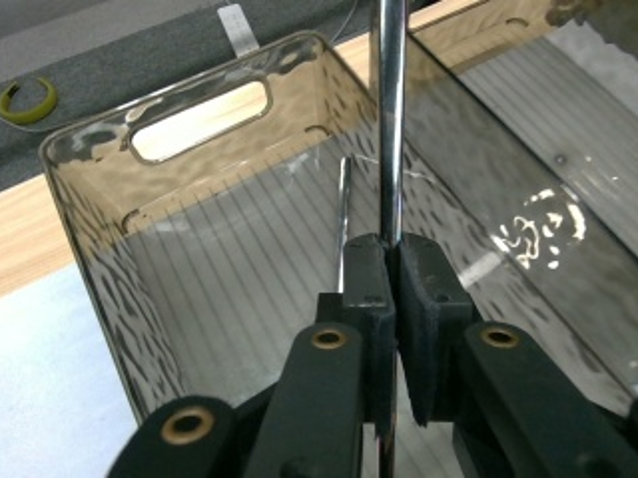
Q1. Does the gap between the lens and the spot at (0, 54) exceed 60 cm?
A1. yes

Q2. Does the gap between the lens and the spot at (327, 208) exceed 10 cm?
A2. yes

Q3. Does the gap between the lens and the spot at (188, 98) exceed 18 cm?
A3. yes

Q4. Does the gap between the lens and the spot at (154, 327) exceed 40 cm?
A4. no

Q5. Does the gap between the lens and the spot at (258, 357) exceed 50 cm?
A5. no

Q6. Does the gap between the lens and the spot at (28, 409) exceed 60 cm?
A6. no

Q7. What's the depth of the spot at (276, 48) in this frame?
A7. 24 cm

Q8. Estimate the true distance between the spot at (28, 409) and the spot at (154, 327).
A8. 8 cm

